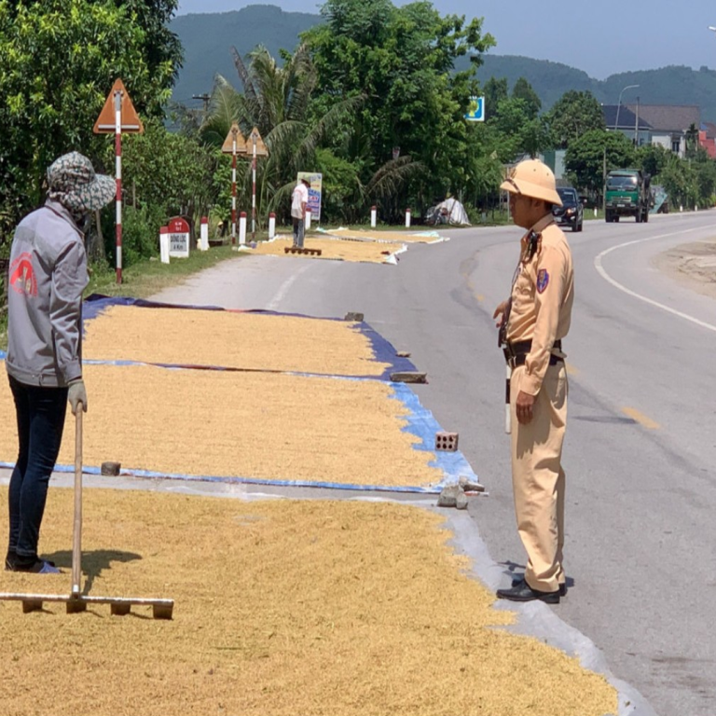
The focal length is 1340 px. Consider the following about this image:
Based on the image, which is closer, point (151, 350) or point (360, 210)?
point (151, 350)

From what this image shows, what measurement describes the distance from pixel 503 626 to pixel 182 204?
2986cm

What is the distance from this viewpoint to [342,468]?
29.7 feet

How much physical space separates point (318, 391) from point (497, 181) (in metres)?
56.5

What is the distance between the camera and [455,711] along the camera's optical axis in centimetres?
478

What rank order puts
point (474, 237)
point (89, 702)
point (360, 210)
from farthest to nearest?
point (360, 210)
point (474, 237)
point (89, 702)

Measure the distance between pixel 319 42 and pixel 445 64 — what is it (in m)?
8.83

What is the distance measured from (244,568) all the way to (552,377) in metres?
1.81

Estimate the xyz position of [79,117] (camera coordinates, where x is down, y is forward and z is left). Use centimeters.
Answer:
(-431, 2400, 498)

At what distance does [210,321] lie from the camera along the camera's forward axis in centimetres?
1661

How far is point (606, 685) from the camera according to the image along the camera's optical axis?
5.13 meters

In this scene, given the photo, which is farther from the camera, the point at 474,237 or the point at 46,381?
the point at 474,237

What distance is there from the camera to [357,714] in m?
4.72

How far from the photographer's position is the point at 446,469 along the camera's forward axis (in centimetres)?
914

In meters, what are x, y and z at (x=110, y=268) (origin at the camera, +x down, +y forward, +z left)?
(-1.70, 25.36, 4.68)

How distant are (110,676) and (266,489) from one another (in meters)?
3.55

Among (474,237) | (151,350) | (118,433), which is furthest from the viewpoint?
(474,237)

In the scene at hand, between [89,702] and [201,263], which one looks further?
[201,263]

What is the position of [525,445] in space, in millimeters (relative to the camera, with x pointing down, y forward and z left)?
(421, 6477, -808)

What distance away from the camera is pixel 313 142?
47344 mm

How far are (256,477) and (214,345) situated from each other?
5.95 meters

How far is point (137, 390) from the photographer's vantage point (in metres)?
11.6

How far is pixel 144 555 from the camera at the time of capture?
6902 millimetres
